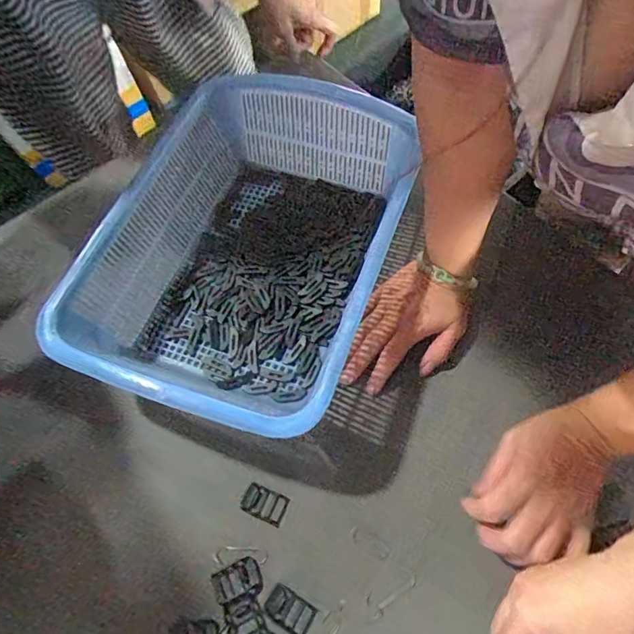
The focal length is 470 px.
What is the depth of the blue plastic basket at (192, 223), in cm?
48.1
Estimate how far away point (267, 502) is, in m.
0.43
